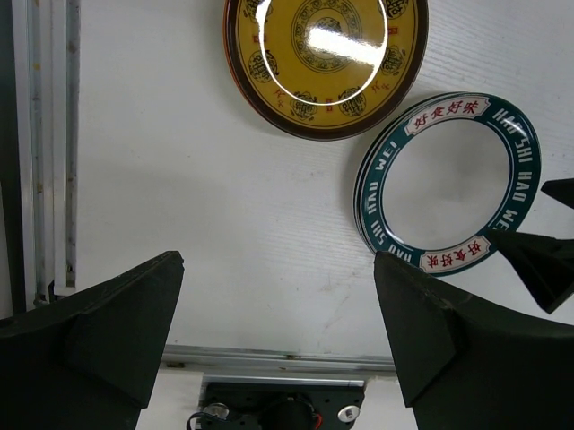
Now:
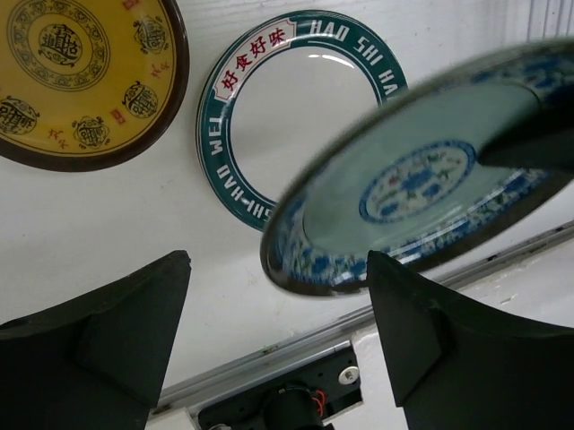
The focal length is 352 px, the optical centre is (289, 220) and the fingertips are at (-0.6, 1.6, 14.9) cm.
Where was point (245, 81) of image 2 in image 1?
[428, 126]
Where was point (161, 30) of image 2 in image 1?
[400, 60]
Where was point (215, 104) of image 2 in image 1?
[401, 132]
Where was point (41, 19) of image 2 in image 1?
[327, 10]
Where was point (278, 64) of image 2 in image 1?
[456, 126]
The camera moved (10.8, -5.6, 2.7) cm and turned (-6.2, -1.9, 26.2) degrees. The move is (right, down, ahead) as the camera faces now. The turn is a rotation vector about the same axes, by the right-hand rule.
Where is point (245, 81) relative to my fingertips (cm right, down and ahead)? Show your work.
Same point in image 1: (428, 126)
Lens distortion: small
With the camera's turn undone = (428, 126) rotated by (6.2, 1.9, -26.2) degrees = (380, 25)
Shift in x = 380 - 245 = 135 px
Pixels from centre = 380 - 289 = 91 px
Depth = (focal length * move right - pixels from centre * move ahead) / shift = (352 * 10.8 - 91 * 2.7) / 135 = (3801.6 - 245.7) / 135 = 3555.9 / 135 = 26.3 cm
Right of the camera = (x - centre x) * depth / focal length = (245 - 289) * 26.3 / 352 = -3.3 cm
Down from the camera = (y - centre y) * depth / focal length = (81 - 220) * 26.3 / 352 = -10.4 cm
From the fingertips = (right, down, depth) - fingertips = (-3.3, -10.4, 26.3) - (-0.6, 1.6, 14.9) = (-2.7, -12.0, 11.4) cm
Would closing now pinch that exact spot? no
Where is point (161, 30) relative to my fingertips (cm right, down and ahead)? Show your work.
Same point in image 1: (400, 60)
Lens distortion: small
With the camera's turn undone = (400, 60) rotated by (6.2, 1.9, -26.2) degrees = (323, -28)
Shift in x = 323 - 161 = 162 px
Pixels from centre = 323 - 289 = 34 px
Depth = (focal length * move right - pixels from centre * move ahead) / shift = (352 * 10.8 - 34 * 2.7) / 162 = (3801.6 - 91.8) / 162 = 3709.8 / 162 = 22.9 cm
Right of the camera ~ -8.4 cm
Down from the camera ~ -12.5 cm
From the fingertips = (right, down, depth) - fingertips = (-8.4, -12.5, 22.9) - (-0.6, 1.6, 14.9) = (-7.8, -14.1, 8.0) cm
Would closing now pinch that exact spot? no
